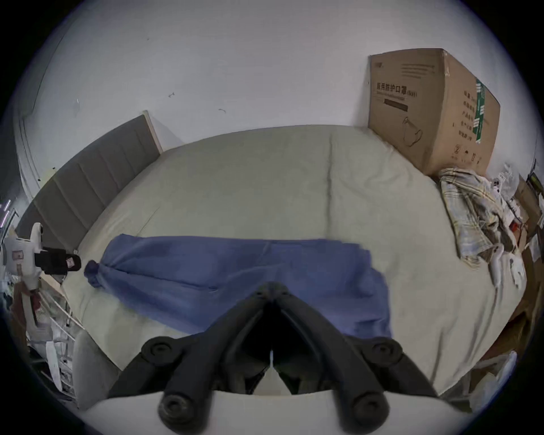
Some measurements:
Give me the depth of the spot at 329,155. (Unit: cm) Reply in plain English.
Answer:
In this image, the depth of the spot at 329,155 is roughly 52cm.
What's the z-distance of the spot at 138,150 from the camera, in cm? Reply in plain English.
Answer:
The camera sees the spot at 138,150 at a depth of 77cm.
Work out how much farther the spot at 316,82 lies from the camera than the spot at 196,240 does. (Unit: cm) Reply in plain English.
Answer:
The spot at 316,82 is more remote from the camera than the spot at 196,240 by 38cm.
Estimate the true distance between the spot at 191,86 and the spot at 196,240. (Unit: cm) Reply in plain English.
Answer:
The actual distance between the spot at 191,86 and the spot at 196,240 is close to 102cm.
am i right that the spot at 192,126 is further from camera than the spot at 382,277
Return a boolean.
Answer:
true
